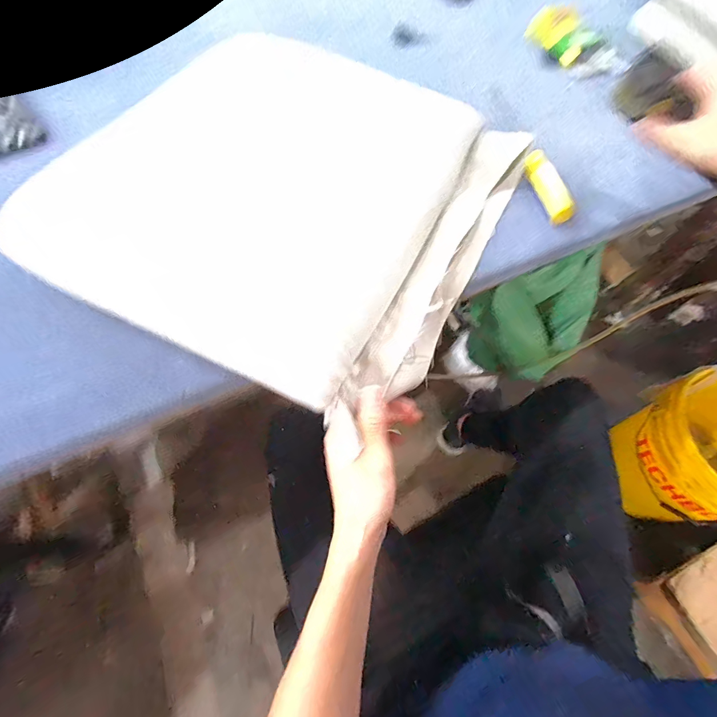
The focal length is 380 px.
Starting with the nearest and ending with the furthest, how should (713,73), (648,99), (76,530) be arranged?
(648,99) → (713,73) → (76,530)

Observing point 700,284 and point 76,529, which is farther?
point 700,284

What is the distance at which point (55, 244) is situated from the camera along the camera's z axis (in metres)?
0.377

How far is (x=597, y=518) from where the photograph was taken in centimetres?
105.9

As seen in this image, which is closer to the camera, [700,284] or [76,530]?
[76,530]

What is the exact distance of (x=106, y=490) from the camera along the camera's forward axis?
98.6 cm

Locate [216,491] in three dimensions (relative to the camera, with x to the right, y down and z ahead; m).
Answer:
(-0.368, 0.347, 0.993)

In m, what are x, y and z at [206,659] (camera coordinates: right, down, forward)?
(-0.347, 0.690, 0.875)

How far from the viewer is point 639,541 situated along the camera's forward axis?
102.2 cm

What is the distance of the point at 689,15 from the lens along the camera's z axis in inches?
24.43

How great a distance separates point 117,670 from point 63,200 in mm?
1089

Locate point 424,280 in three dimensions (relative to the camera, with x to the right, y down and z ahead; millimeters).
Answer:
(68, -80, 388)

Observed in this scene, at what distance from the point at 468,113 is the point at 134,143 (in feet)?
1.329

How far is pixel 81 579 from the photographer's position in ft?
2.932

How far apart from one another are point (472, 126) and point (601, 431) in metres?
0.959

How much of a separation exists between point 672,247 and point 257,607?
67.86 inches

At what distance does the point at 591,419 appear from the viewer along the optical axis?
1.101m

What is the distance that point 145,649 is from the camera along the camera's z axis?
94.7cm

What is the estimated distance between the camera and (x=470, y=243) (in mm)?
447

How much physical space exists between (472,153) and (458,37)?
1.240 feet

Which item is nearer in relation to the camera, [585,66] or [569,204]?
[569,204]

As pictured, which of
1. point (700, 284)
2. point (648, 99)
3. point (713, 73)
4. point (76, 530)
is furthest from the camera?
point (700, 284)

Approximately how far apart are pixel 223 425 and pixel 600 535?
1.065 metres
